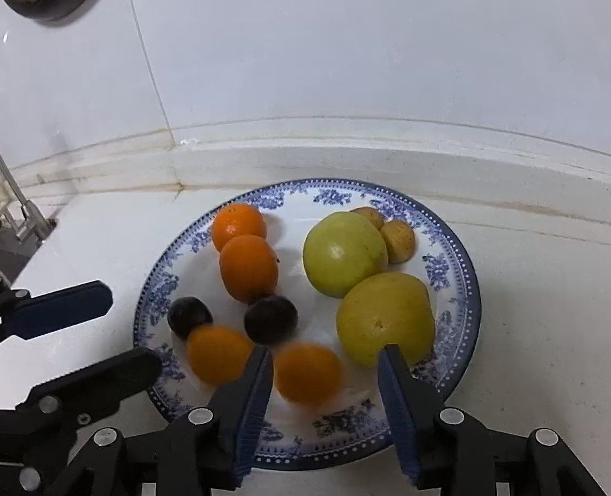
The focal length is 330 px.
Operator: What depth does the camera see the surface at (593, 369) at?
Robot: The depth is 13.1 centimetres.
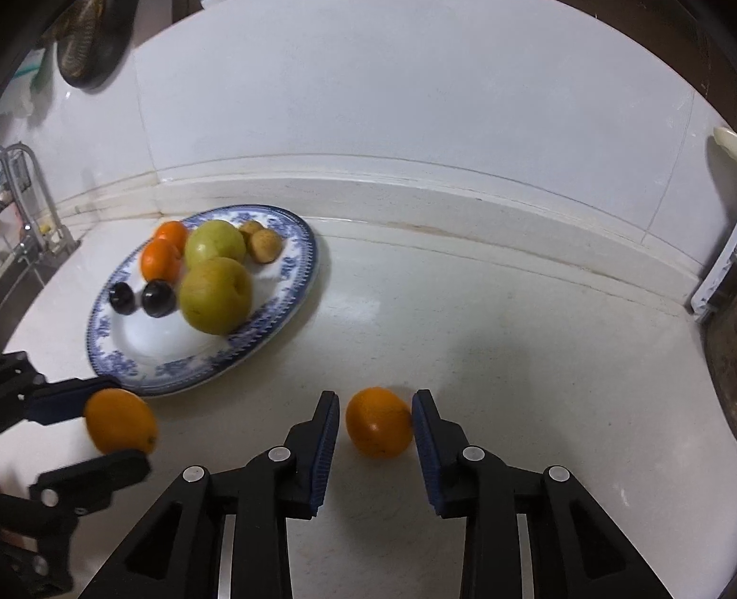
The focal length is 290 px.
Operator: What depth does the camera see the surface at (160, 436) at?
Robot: The depth is 12.4 centimetres.
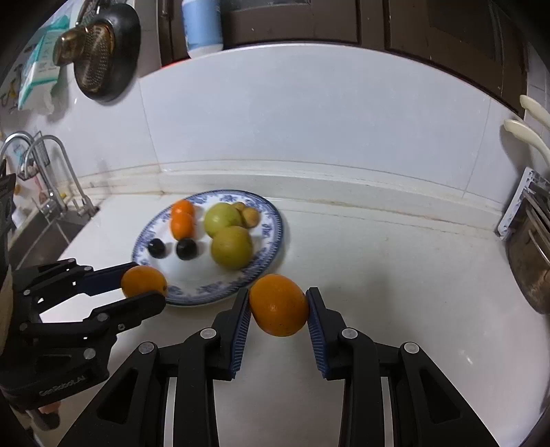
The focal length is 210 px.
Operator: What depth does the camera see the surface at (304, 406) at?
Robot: The depth is 13.4 centimetres.
